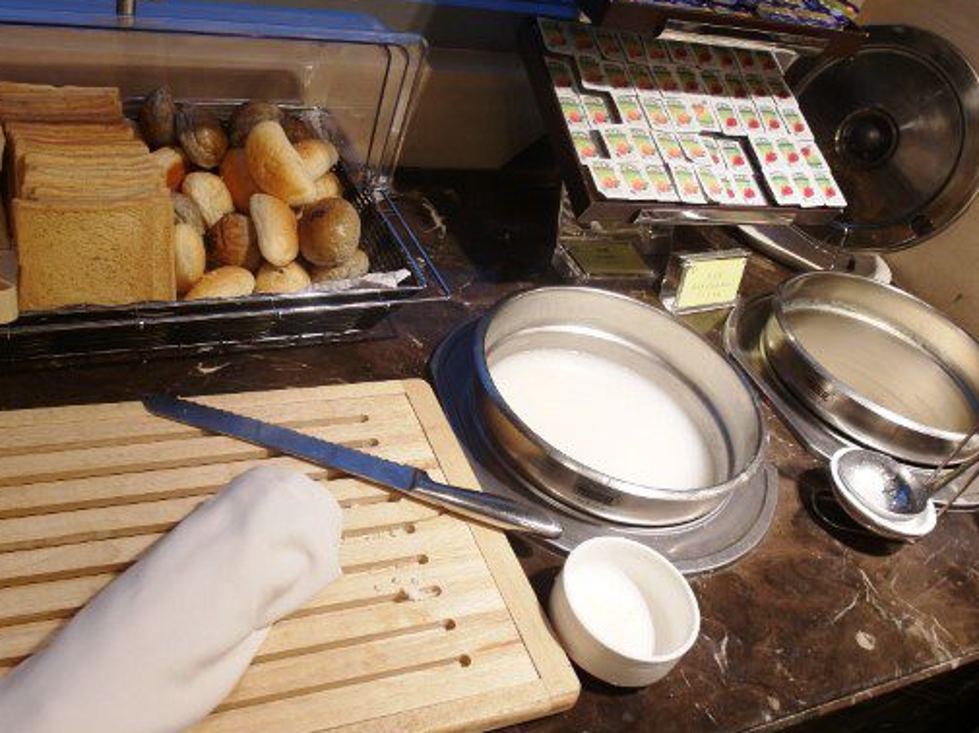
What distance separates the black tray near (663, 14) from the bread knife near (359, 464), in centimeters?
47.7
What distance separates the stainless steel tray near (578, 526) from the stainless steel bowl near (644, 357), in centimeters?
23.6
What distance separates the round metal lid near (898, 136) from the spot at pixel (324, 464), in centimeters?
75.9
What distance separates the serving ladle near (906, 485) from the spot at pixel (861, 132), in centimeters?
44.2
